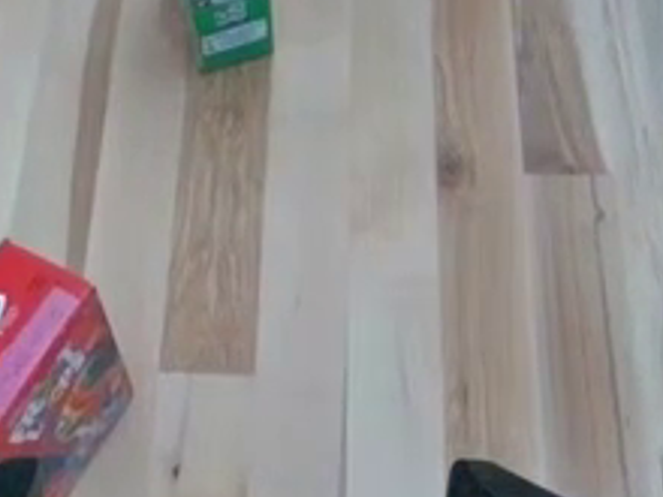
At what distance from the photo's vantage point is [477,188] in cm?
52.7

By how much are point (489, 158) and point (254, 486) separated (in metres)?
0.214

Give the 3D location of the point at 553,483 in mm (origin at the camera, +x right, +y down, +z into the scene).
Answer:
(96, 105, 448)

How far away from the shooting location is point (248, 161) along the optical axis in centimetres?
53.2

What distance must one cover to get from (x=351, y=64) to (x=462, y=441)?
225 millimetres

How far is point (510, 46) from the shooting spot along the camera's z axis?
0.573 meters

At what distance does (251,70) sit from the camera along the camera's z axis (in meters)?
0.563

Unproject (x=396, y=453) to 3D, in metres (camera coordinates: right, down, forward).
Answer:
(0.028, 0.094, 0.452)

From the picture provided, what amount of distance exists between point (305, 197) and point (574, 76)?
161 millimetres

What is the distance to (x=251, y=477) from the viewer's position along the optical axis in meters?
0.443

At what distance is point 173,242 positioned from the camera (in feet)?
1.658

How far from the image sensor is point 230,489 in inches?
17.31

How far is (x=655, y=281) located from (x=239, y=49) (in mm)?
245

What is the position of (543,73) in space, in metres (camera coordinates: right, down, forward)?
(0.110, -0.092, 0.564)

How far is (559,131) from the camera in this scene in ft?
1.790

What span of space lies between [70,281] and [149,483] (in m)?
0.128

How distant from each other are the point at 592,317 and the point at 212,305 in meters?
0.181

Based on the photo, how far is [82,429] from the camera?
1.355 ft
